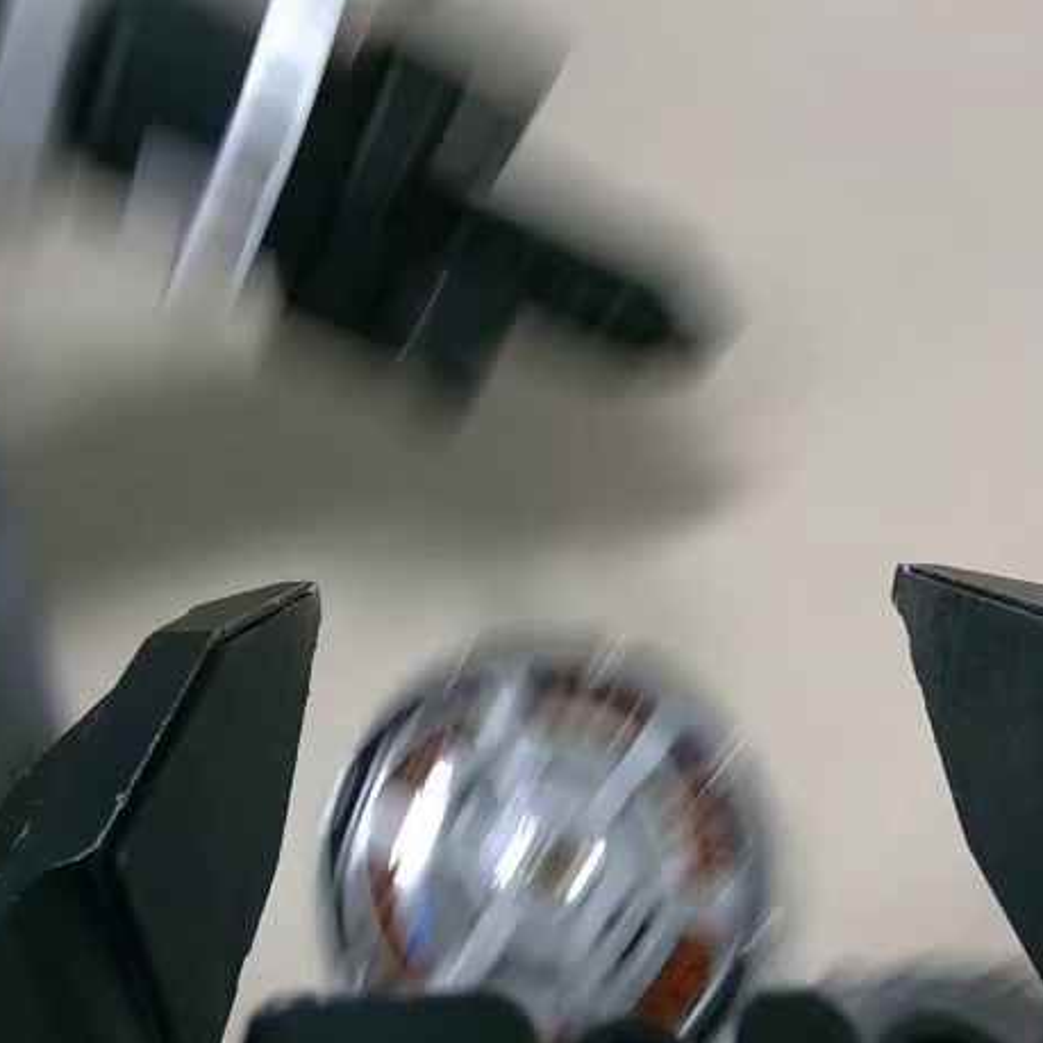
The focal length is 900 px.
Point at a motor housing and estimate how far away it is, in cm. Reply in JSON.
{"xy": [553, 839], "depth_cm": 20.0}
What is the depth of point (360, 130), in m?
0.138
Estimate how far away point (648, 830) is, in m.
0.201
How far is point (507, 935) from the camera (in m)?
0.191
